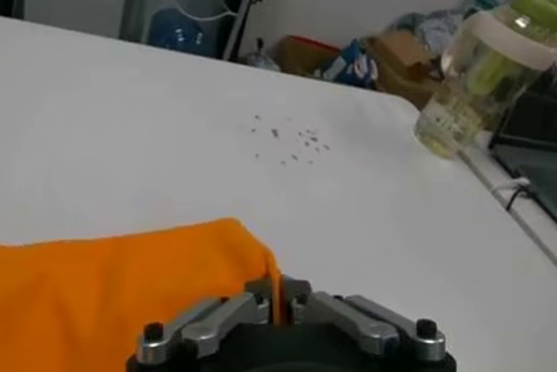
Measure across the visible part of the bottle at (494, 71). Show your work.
Actual span ~ 12.4 cm
Opposite edges: (460, 29), (516, 98)
Span in pixels = sqrt((516 - 460)**2 + (98 - 29)**2) = 89 px
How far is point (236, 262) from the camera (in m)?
0.283
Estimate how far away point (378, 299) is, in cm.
36.2
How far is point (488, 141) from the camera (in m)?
0.726
